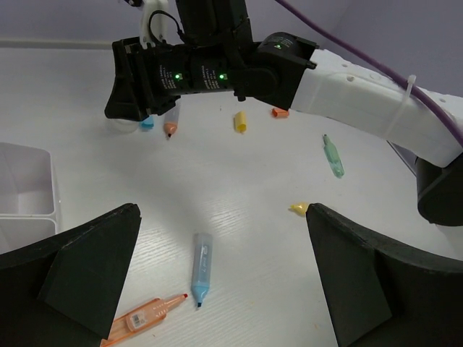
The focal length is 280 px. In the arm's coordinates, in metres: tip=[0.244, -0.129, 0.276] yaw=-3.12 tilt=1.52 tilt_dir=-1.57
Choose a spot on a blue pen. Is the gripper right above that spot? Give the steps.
Blue pen: at (203, 249)
Going straight down, the gripper lands at: (157, 307)
Gap right in the image ≈ 0.055 m
Gap up in the image ≈ 0.083 m
Image right, in the arm's axes = (cos(yaw), sin(yaw)) = (cos(-3.12), sin(-3.12)) = (-1.000, -0.022)
Image up, in the arm's axes = (-sin(yaw), cos(yaw)) = (0.022, -1.000)
Move = gap right × image right + gap up × image up = 0.055 × (-1.000, -0.022) + 0.083 × (0.022, -1.000) = (-0.053, -0.084) m
Goal = tip + move = (0.244, -0.129) + (-0.053, -0.084) = (0.191, -0.213) m
Distance to move = √((-0.053)² + (-0.084)²) = 0.099 m
Lined up (within 0.02 m)? 0.099 ≥ 0.02, so no
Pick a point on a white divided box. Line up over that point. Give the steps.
White divided box: at (30, 200)
Going straight down, the gripper lands at: (157, 307)
Gap right in the image ≈ -0.182 m
Gap up in the image ≈ 0.119 m
Image right, in the arm's axes = (cos(yaw), sin(yaw)) = (cos(-3.12), sin(-3.12)) = (-1.000, -0.022)
Image up, in the arm's axes = (-sin(yaw), cos(yaw)) = (0.022, -1.000)
Move = gap right × image right + gap up × image up = -0.182 × (-1.000, -0.022) + 0.119 × (0.022, -1.000) = (0.185, -0.115) m
Goal = tip + move = (0.244, -0.129) + (0.185, -0.115) = (0.429, -0.244) m
Distance to move = √(0.185² + (-0.115)²) = 0.218 m
Lined up before moving (within 0.02 m)? 0.218 ≥ 0.02, so no
